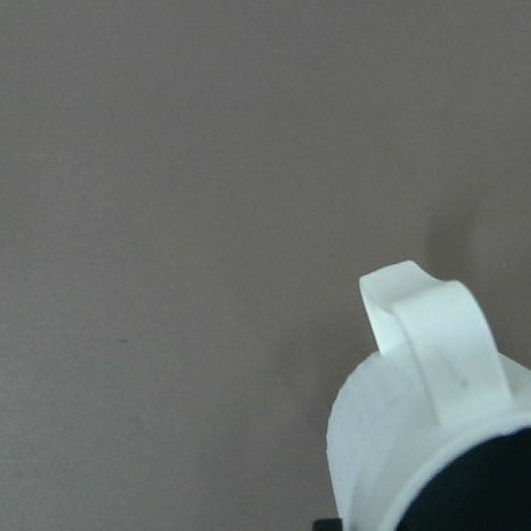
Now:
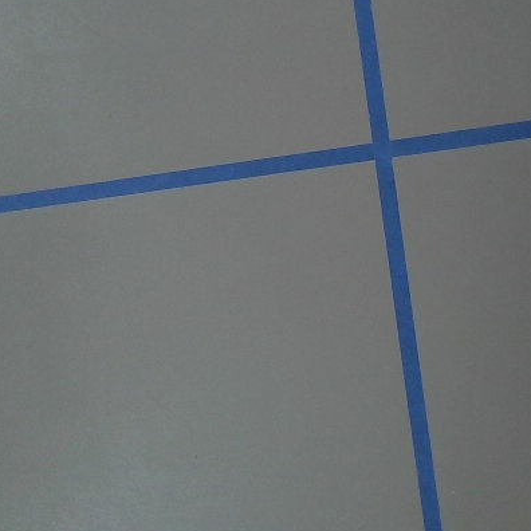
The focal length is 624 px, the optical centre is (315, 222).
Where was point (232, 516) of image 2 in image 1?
out of view
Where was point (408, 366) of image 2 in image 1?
out of view
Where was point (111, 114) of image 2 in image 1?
out of view
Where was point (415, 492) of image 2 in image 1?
out of view
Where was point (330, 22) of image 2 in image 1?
out of view
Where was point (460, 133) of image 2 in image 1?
out of view
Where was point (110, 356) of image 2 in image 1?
out of view
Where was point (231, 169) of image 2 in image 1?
out of view
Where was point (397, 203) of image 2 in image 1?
out of view
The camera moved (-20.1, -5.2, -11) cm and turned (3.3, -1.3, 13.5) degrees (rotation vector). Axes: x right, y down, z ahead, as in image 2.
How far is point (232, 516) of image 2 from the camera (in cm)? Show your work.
In image 1: out of view, so can't triangulate
Depth ≈ 37.2 cm
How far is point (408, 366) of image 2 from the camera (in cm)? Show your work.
In image 1: out of view, so can't triangulate
Depth ≈ 36.2 cm
